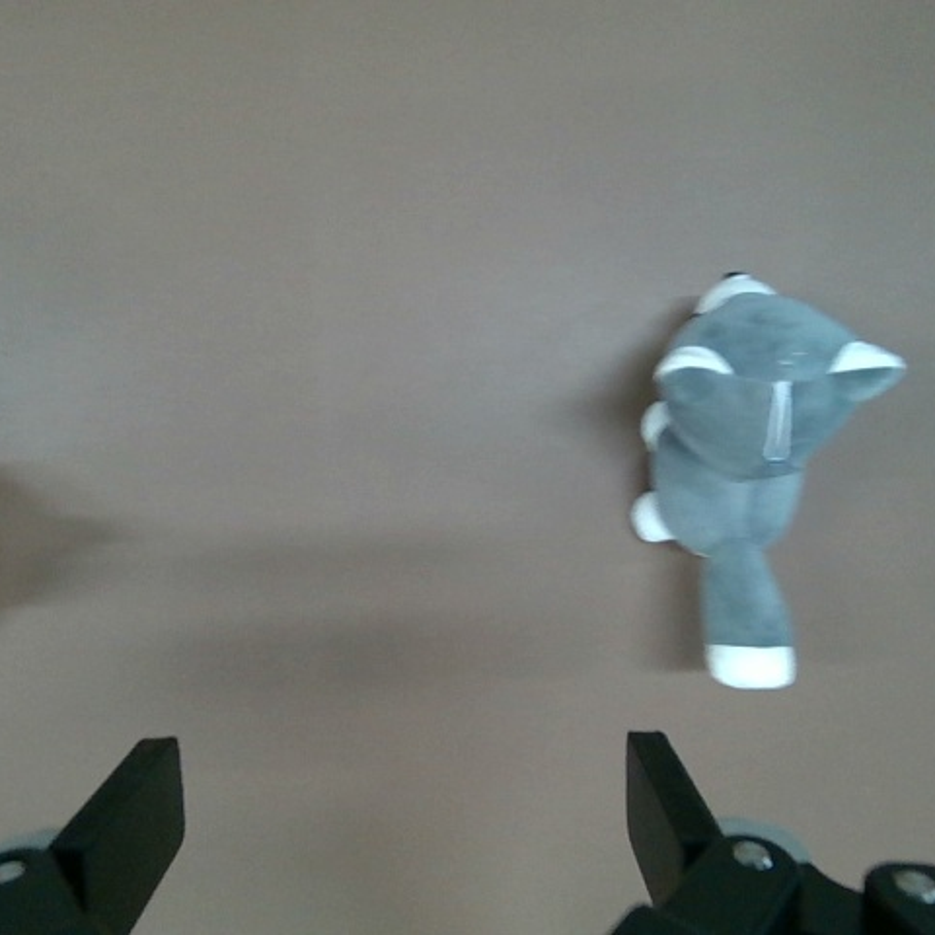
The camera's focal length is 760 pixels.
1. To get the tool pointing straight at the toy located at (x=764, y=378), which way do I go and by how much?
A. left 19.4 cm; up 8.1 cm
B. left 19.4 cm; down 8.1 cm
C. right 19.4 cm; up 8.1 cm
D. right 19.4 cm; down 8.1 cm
C
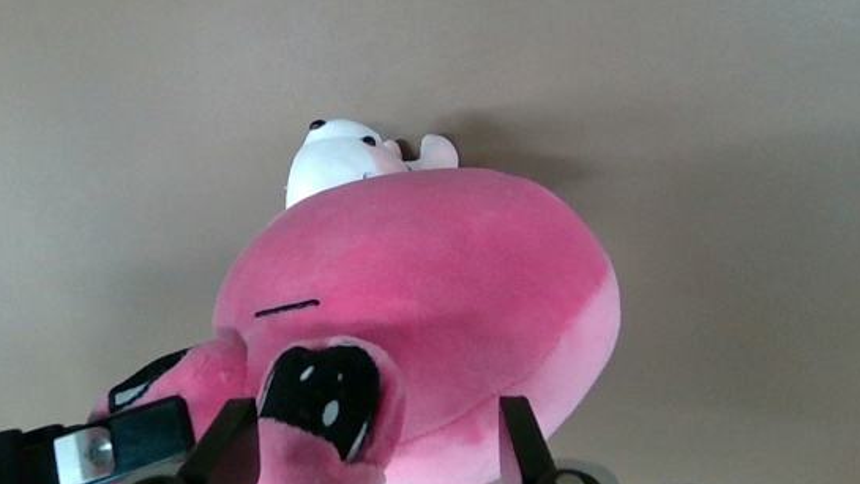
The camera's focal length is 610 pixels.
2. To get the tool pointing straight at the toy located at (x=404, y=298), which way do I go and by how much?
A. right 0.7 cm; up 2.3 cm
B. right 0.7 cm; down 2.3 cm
A
